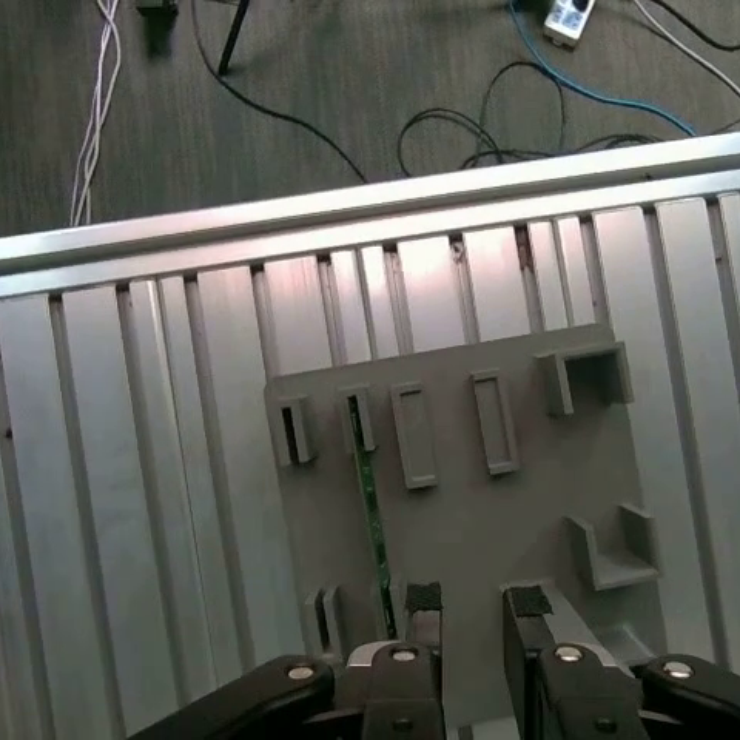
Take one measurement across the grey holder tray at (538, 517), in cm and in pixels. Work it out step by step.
True size ≈ 20.5 cm
Edges: (293, 563), (641, 505)
Size in the image = √((641 − 293)² + (563 − 505)²) = 353 px
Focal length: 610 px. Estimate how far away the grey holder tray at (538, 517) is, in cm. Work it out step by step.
Distance from the camera = focal length × true size ÷ size in the image = 610 × 20.5 ÷ 353 = 35.4 cm
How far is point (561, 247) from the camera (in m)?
0.368
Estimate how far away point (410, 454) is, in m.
0.345
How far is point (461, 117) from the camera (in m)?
1.217
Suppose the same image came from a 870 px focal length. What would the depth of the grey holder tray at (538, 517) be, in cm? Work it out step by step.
Distance from the camera = focal length × true size ÷ size in the image = 870 × 20.5 ÷ 353 = 50.5 cm
